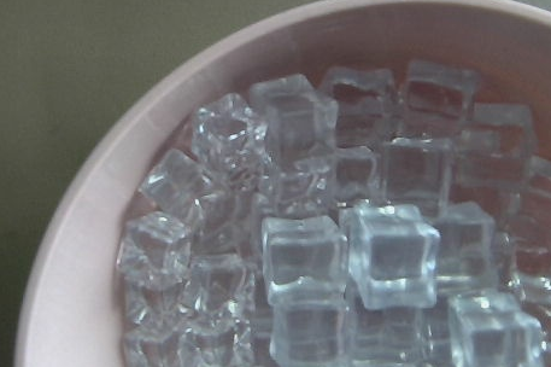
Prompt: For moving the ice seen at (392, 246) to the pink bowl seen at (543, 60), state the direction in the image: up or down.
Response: up

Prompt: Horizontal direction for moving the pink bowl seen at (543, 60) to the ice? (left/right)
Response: left

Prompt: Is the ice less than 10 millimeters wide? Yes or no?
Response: No.

